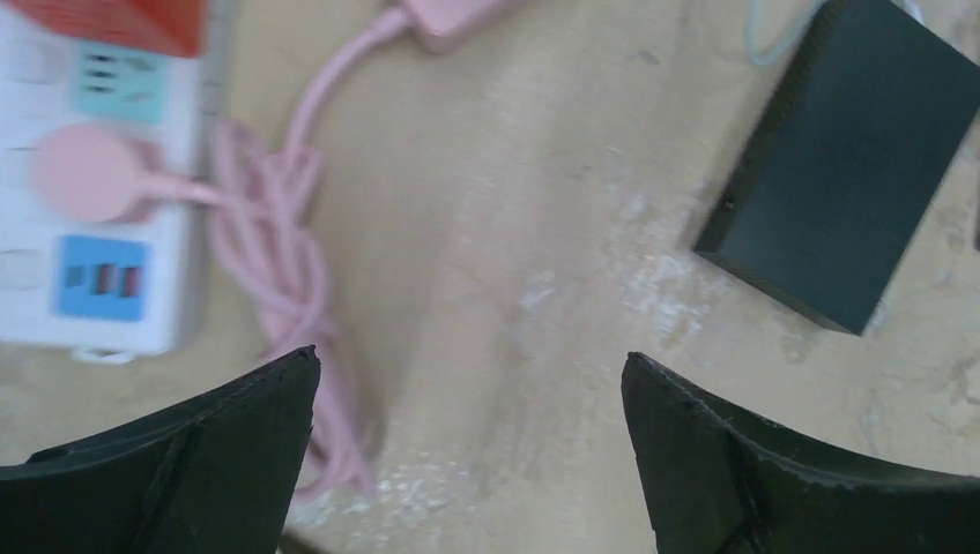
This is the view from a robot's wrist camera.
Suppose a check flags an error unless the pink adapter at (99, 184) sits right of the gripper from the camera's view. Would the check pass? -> no
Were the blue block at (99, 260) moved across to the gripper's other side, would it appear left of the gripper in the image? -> no
